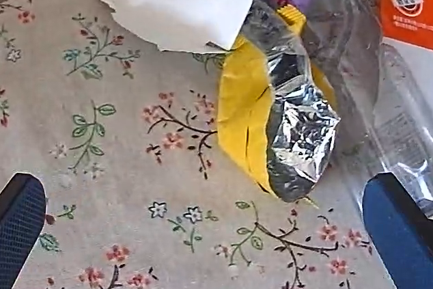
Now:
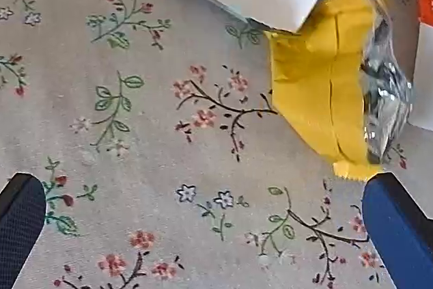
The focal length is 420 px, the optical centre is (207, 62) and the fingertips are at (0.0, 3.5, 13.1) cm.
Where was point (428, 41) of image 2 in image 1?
[392, 54]
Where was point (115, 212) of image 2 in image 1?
[92, 229]
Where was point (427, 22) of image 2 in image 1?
[389, 36]
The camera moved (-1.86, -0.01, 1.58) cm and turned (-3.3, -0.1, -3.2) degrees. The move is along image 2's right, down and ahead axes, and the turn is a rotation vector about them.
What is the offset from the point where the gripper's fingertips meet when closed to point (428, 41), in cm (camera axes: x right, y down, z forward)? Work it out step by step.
Same point in image 1: (392, 54)
Lens distortion: too large to triangulate
Estimated depth ≈ 23.8 cm
Right of the camera ≈ 13.9 cm
Down from the camera ≈ -1.3 cm
From the fingertips = (right, down, depth) - fingertips = (13.9, -1.3, 23.8) - (0.0, 3.5, 13.1) = (13.9, -4.8, 10.7) cm
Between the fingers? no
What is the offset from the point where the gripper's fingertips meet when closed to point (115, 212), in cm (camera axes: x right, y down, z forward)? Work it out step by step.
Same point in image 1: (92, 229)
Lens distortion: too large to triangulate
Estimated depth ≈ 17.8 cm
Right of the camera ≈ -4.2 cm
Down from the camera ≈ 6.8 cm
From the fingertips = (right, down, depth) - fingertips = (-4.2, 6.8, 17.8) - (0.0, 3.5, 13.1) = (-4.2, 3.3, 4.7) cm
Between the fingers? no
